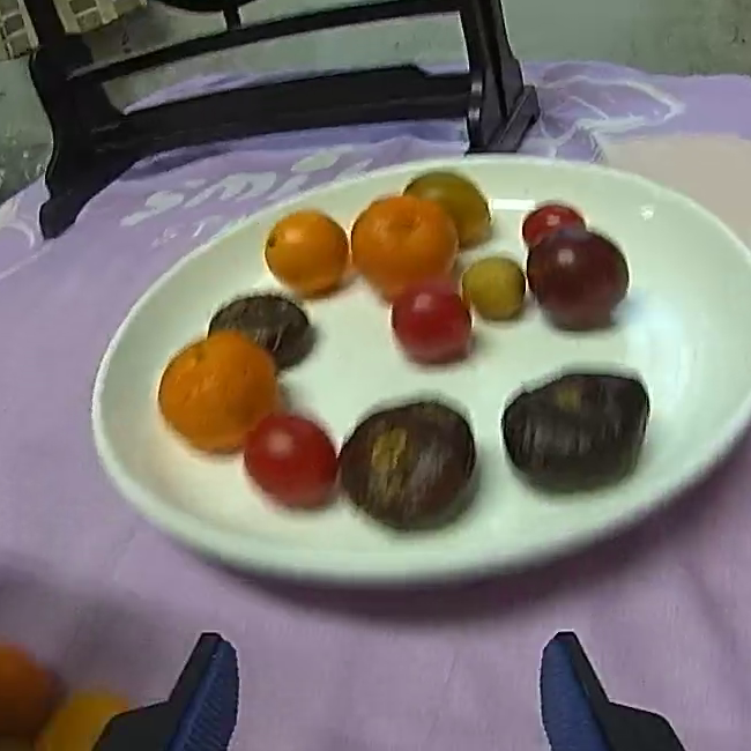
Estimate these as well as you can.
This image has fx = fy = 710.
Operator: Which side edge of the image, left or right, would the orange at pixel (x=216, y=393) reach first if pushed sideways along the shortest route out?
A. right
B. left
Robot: B. left
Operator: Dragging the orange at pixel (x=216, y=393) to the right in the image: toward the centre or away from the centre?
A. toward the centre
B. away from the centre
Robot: A. toward the centre
